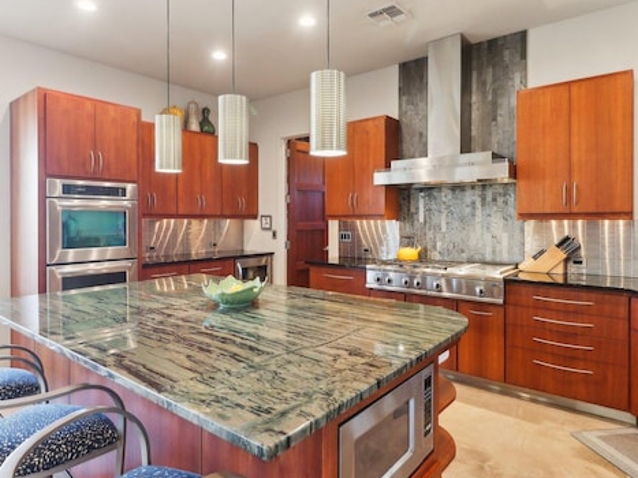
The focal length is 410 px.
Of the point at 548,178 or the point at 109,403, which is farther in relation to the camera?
the point at 548,178

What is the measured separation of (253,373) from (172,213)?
3842 mm

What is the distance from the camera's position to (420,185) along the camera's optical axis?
4.03 meters

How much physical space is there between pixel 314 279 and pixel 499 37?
287 cm

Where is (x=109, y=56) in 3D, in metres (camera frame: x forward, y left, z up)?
(4.07, 2.07, 1.81)

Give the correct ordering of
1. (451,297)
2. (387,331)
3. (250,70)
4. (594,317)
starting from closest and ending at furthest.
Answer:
(387,331), (594,317), (451,297), (250,70)

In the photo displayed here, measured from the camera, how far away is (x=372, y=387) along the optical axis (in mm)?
1082

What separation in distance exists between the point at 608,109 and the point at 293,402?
3.07 meters

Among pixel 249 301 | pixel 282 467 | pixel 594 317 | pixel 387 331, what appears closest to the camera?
pixel 282 467

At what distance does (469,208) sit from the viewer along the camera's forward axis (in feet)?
12.6

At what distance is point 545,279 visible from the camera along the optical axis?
2.98 metres

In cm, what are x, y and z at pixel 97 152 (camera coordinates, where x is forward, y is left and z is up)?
(367, 196, 77)

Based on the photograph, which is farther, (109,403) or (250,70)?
(250,70)

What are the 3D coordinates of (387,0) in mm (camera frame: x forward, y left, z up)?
(2982, -510, 1764)

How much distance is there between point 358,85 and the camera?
456 centimetres

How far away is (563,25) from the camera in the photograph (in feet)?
10.8

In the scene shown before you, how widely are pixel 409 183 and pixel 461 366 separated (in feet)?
5.50

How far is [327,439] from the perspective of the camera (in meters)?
1.04

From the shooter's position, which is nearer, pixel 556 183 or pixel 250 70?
pixel 556 183

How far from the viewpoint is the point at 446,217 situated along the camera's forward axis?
398 centimetres

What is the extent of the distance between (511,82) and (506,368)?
95.2 inches

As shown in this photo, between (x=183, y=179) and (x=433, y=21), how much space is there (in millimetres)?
3087

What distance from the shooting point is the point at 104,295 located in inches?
95.7
